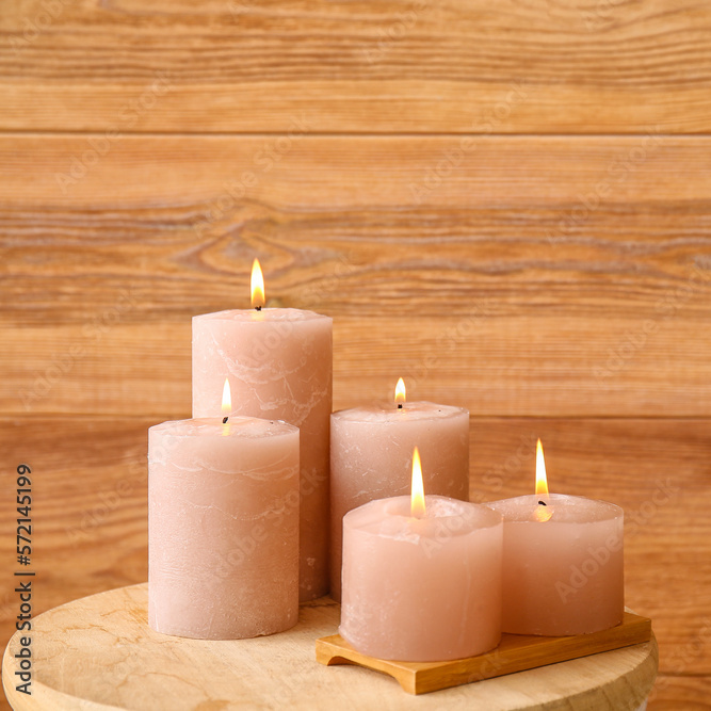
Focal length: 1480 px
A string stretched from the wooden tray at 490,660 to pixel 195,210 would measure 20.9 inches.
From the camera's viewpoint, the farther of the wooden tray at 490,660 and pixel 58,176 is pixel 58,176.
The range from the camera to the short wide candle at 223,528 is 26.8 inches.
